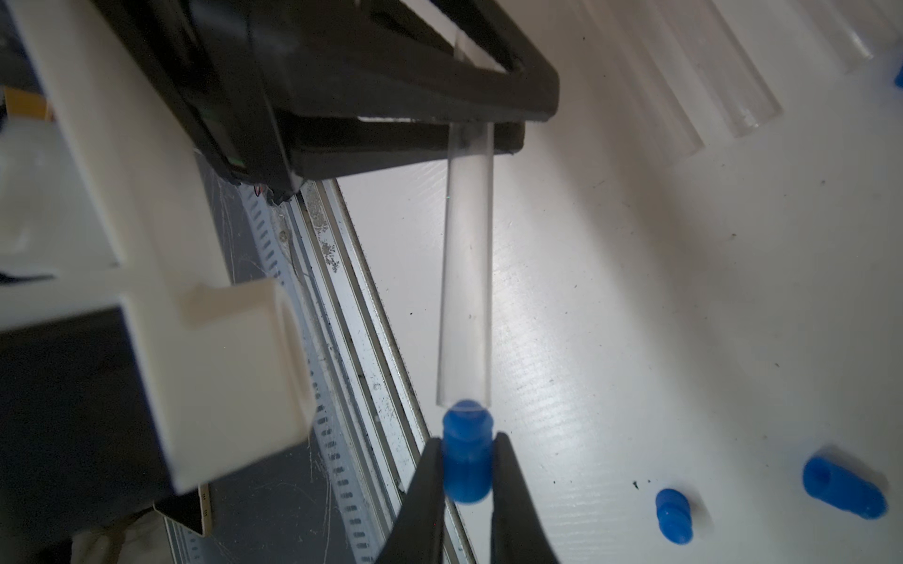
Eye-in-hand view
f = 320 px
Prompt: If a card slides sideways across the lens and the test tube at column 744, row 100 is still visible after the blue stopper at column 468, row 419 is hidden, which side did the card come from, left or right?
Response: left

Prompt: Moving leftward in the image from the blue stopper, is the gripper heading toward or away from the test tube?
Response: away from

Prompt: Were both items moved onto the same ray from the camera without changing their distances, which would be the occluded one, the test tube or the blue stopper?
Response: the test tube

